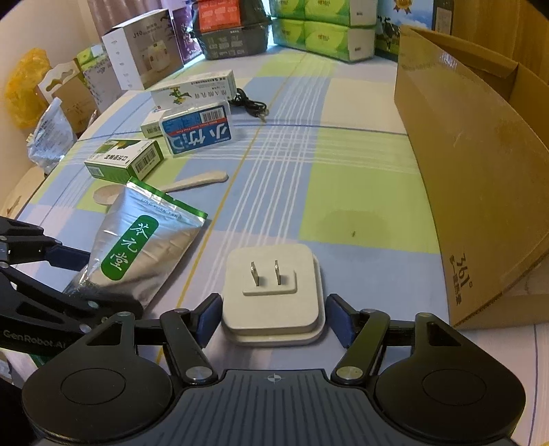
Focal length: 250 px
deeper object, the spot at column 131, row 240 vs the spot at column 287, row 199: spot at column 287, row 199
the spot at column 151, row 204 distance from lens (cm): 19.9
the spot at column 463, row 285 vs the spot at column 358, row 28 farther: spot at column 358, row 28
which nearer the spot at column 339, row 23 or the spot at column 278, row 308: spot at column 278, row 308
distance between the spot at column 358, row 28 and the spot at column 278, row 308 (cm): 54.2
the spot at column 339, row 23 to the spot at column 131, row 240 dist (cm): 52.8
point-to-point distance the spot at column 463, row 285–the spot at column 151, row 204 (cm): 24.4
